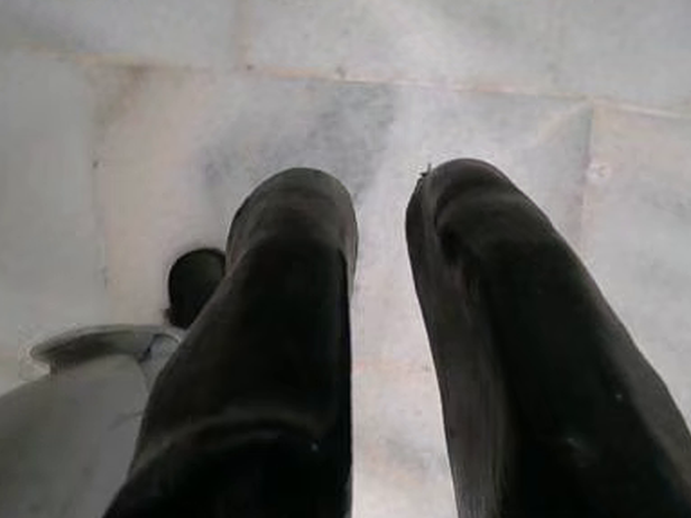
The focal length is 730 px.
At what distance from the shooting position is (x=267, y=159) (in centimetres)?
63.8

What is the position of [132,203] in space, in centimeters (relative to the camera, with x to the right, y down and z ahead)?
(-18.2, -4.8, 63.1)

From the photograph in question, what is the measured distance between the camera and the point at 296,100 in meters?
0.638

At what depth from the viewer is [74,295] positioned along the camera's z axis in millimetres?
632

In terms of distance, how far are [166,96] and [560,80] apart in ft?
1.142

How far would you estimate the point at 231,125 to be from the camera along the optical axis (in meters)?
0.635

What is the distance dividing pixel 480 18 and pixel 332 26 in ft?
0.433

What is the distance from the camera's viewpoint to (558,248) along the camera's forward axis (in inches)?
2.91

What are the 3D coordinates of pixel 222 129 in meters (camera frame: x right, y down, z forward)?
(-0.105, -0.112, 0.634)

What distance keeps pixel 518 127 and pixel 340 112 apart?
16.2 centimetres

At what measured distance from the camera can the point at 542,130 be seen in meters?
0.660

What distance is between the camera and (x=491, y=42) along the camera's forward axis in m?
0.652

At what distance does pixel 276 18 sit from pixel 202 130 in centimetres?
11.5

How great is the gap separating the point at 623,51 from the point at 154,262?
1.512 ft

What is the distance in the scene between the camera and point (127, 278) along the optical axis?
0.633 metres

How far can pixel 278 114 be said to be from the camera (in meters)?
0.637

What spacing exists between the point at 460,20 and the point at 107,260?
0.373 metres

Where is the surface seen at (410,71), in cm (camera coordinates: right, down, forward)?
(5.7, -16.5, 64.6)
